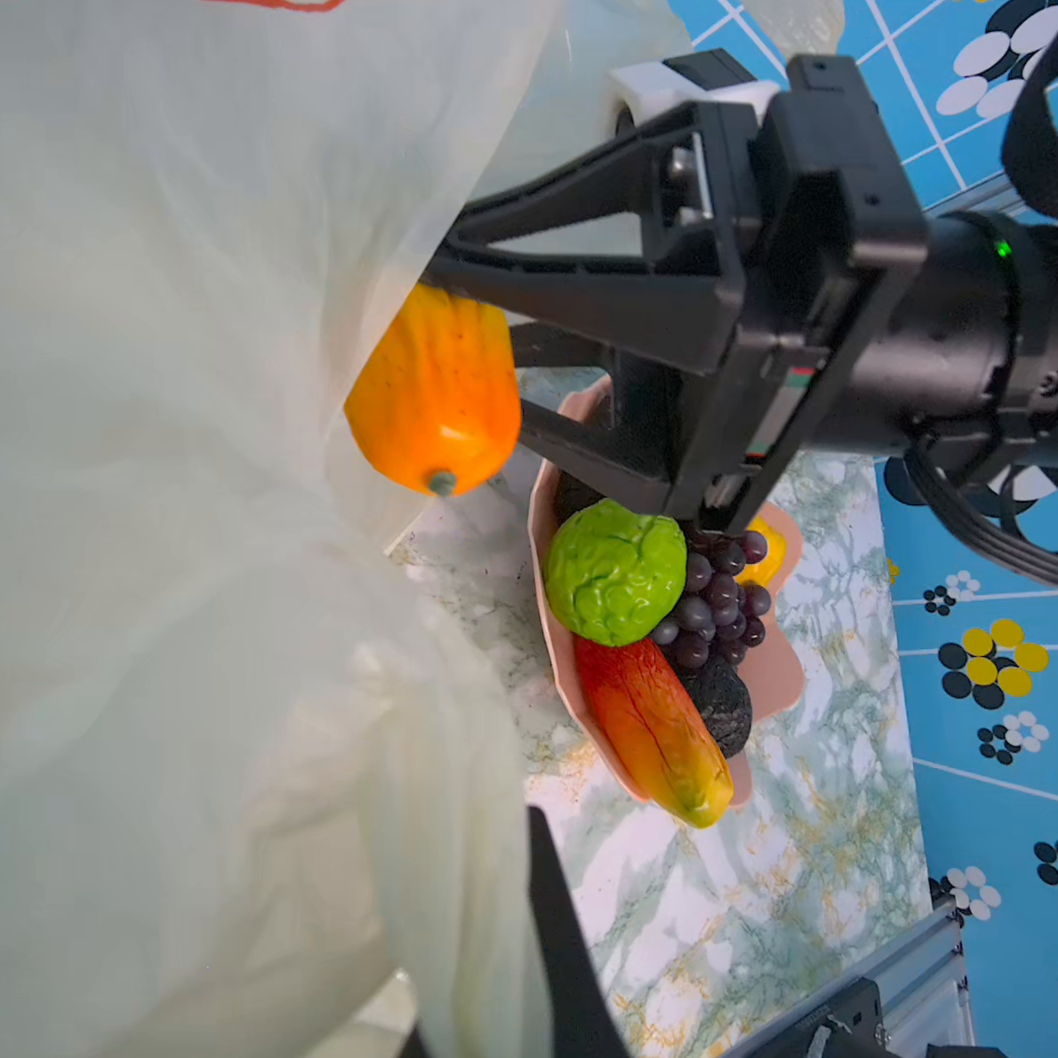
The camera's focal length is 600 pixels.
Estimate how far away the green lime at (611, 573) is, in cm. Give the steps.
Physical size: about 6.3 cm
Opposite edges: (549, 554), (680, 595)
Apparent size = sqrt((680 - 549)^2 + (595 - 554)^2) = 137 px
Distance = focal length * physical size / apparent size = 600 * 6.3 / 137 = 27.6 cm
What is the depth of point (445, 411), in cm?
14.0
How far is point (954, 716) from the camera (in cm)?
66.9
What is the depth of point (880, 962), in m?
0.529
